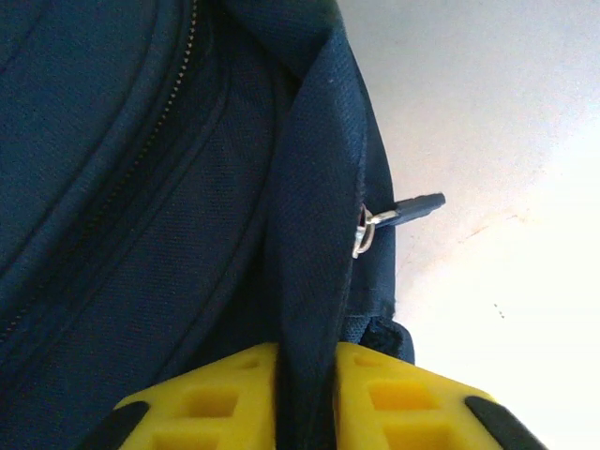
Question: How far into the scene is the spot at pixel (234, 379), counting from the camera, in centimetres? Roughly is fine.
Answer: 7

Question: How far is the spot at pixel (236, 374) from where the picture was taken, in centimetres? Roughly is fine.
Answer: 7

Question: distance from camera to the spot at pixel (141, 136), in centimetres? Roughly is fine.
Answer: 11

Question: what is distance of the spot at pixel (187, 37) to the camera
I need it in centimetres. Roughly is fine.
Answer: 11

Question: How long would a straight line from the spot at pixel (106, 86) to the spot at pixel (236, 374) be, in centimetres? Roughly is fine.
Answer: 8

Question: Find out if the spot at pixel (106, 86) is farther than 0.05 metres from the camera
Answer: yep

